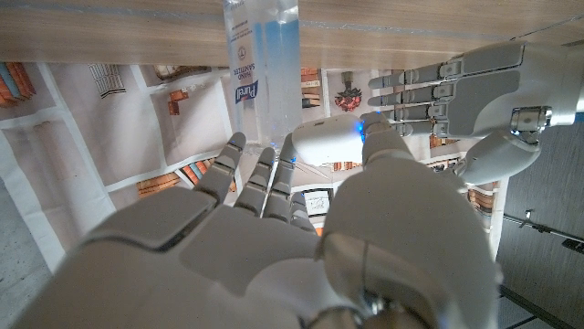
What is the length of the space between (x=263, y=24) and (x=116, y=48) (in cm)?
36.1

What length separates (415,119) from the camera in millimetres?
268

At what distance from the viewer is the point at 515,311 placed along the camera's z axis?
1597 millimetres

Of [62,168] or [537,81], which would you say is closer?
[537,81]

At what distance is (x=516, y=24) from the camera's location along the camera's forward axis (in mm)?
393

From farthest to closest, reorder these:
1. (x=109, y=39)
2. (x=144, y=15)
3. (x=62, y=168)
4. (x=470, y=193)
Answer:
1. (x=470, y=193)
2. (x=62, y=168)
3. (x=109, y=39)
4. (x=144, y=15)

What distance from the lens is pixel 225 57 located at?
480 millimetres

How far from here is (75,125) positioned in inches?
19.78

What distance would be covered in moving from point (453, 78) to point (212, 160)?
1.899 ft

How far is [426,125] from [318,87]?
1.432 feet

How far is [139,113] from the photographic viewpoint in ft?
1.772

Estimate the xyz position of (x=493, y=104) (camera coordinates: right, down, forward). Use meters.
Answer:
(0.201, -0.063, 0.206)

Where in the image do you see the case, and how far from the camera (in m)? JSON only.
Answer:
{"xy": [326, 143], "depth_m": 0.141}

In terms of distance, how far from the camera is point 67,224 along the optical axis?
21.82 inches

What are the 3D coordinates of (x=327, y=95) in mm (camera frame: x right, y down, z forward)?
(102, -225, 650)

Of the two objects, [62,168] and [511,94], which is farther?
[62,168]

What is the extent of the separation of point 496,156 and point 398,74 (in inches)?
5.72

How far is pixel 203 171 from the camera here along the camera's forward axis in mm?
621
